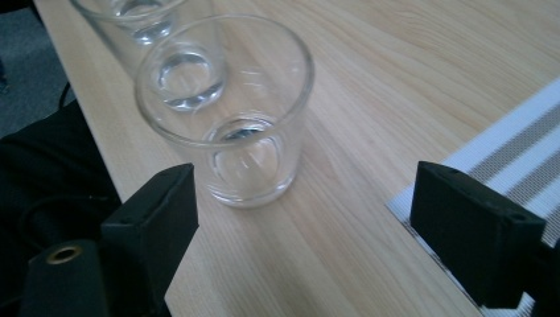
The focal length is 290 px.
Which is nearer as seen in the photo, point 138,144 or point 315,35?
point 138,144

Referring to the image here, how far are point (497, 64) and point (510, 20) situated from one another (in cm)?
5.9

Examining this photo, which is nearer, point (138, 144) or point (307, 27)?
point (138, 144)

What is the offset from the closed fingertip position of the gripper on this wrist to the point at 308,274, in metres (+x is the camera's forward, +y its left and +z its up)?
(0.048, -0.007, -0.058)

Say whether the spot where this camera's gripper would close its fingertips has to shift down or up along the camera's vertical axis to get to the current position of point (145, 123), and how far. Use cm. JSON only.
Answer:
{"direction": "up", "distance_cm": 3.2}

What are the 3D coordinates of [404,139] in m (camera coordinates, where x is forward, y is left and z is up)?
(0.199, -0.087, 0.013)

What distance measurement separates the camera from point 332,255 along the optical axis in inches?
6.48

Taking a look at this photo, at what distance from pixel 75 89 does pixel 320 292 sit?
0.778ft

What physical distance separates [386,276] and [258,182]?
0.295 ft

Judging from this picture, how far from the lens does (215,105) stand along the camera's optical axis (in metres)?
0.213

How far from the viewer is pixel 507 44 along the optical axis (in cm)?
23.8

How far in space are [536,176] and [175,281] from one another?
0.761ft

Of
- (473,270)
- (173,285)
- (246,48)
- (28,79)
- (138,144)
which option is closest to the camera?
(473,270)

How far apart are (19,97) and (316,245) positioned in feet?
3.953

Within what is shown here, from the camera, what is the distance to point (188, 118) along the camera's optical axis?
0.673 ft

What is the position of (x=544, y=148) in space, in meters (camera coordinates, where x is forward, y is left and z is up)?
(0.192, -0.179, 0.007)

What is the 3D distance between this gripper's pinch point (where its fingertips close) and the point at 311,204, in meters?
0.071

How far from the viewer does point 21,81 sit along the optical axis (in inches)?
38.49

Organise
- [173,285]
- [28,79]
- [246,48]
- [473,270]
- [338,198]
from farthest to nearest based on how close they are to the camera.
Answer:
1. [28,79]
2. [246,48]
3. [338,198]
4. [173,285]
5. [473,270]

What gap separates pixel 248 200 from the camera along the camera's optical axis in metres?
0.175

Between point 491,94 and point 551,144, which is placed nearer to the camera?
point 551,144

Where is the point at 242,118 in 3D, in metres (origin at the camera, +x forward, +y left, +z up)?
(0.210, 0.027, 0.029)

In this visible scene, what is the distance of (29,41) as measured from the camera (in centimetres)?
106.7

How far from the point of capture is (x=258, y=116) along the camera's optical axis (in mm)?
210

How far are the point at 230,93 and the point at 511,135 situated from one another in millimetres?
202

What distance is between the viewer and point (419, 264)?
161 millimetres

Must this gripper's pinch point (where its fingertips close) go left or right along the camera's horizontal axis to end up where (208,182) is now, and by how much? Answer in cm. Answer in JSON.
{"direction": "left", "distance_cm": 5.3}
